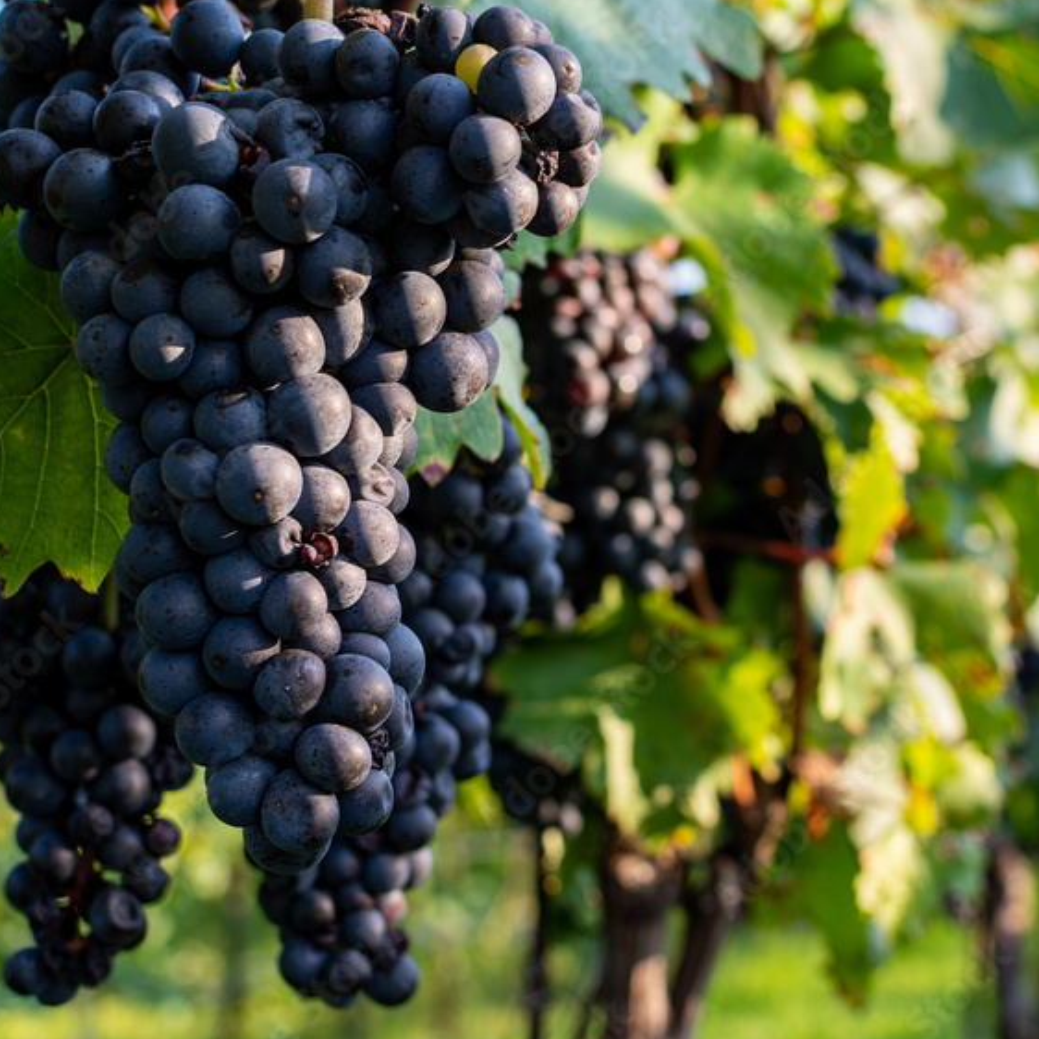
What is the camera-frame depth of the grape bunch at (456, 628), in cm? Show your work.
Edges: (515, 433), (313, 997)
True span across the view: about 14.2 cm
Apparent span = sqrt((515 - 313)^2 + (997 - 433)^2) = 599 px
Focal length: about 2900 px
Depth = focal length * true span / apparent span = 2900 * 14.2 / 599 = 68.7 cm
